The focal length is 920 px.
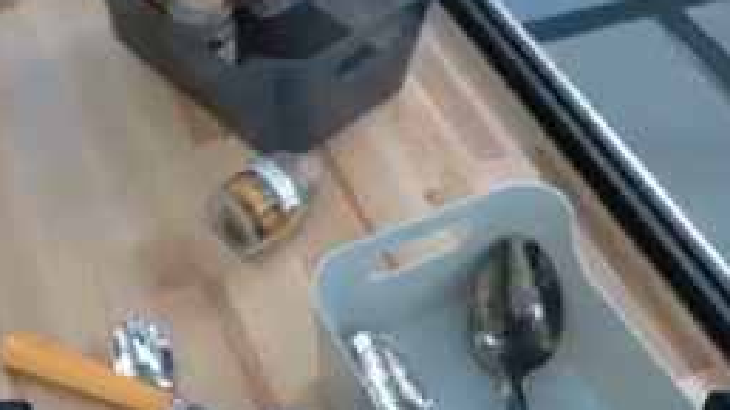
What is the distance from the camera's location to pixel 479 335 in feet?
1.51

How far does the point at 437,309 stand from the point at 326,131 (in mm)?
145

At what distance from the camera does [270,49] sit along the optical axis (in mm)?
589

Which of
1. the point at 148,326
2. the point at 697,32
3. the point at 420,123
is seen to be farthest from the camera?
the point at 697,32

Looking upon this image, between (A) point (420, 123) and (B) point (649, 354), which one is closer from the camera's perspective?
(B) point (649, 354)

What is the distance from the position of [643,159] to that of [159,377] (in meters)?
1.50

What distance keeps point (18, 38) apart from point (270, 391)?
317 millimetres

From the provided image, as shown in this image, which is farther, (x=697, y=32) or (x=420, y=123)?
(x=697, y=32)

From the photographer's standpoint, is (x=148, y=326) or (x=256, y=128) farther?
(x=256, y=128)

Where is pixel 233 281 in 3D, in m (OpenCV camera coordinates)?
(-0.072, 0.042, 0.495)

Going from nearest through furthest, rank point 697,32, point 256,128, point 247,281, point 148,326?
point 148,326 < point 247,281 < point 256,128 < point 697,32

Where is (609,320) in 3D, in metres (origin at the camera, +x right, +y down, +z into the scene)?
(0.115, 0.056, 0.443)

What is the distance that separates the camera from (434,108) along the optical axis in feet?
1.97

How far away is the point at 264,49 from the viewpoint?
0.59 m

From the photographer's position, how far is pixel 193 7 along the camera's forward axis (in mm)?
549

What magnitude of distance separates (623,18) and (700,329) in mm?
1692

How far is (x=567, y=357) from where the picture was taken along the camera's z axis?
47.4cm

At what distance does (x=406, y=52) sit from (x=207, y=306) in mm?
206

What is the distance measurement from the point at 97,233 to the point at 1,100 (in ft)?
0.42

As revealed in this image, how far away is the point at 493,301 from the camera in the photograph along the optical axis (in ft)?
1.48

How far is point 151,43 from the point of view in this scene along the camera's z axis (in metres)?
0.58

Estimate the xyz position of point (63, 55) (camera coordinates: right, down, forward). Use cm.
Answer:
(-19.8, -9.8, 60.3)

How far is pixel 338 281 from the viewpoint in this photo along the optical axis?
42.4cm
